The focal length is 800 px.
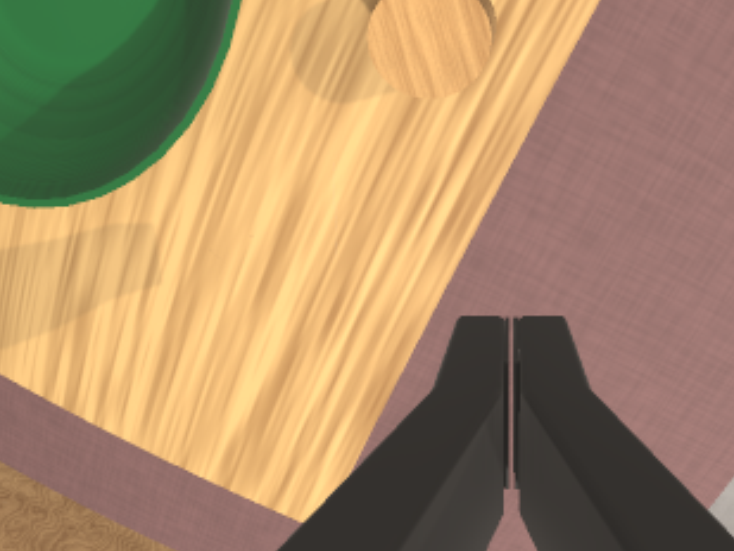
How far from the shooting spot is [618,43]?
24.3cm

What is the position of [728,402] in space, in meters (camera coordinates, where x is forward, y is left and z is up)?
(0.287, -0.140, -0.050)

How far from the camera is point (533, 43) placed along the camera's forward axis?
0.816 ft

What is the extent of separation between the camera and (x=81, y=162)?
10.57 inches

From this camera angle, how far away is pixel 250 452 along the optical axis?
0.337 metres

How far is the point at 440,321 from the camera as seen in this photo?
29.6cm

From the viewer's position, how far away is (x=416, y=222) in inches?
11.07

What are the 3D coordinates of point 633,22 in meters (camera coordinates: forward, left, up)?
(0.240, -0.084, 0.083)

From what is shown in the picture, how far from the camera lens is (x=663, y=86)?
0.246 metres

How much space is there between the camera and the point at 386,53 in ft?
0.729

